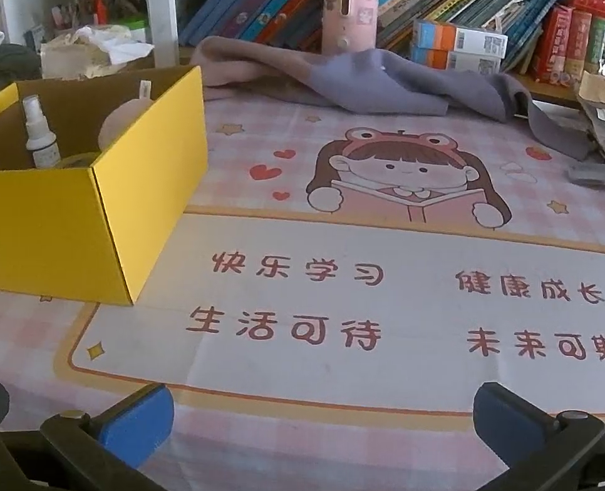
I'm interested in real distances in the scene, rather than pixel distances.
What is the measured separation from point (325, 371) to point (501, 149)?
420 millimetres

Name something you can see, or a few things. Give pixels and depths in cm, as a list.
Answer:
- grey cloth (368, 82): 60.5 cm

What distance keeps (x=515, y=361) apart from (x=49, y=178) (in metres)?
0.336

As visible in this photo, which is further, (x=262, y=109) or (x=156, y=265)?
(x=262, y=109)

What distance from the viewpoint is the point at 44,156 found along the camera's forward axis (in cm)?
40.6

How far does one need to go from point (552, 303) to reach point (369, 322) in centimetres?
15.6

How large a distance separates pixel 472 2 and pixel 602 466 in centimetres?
77.5

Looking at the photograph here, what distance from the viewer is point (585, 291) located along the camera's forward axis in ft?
1.151

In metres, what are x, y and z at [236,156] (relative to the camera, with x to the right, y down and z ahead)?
(-0.075, -0.101, 0.523)

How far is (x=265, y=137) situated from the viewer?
0.563 metres

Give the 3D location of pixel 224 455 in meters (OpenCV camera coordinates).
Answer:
(-0.045, 0.119, 0.244)

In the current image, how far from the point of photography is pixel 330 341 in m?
0.312

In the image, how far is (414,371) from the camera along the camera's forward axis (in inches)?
11.48

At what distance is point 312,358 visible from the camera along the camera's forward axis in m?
0.300

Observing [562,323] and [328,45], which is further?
[328,45]

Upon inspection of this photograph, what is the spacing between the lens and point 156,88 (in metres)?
0.438

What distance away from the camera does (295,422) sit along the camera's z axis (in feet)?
0.861

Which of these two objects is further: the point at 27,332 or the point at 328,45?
the point at 328,45
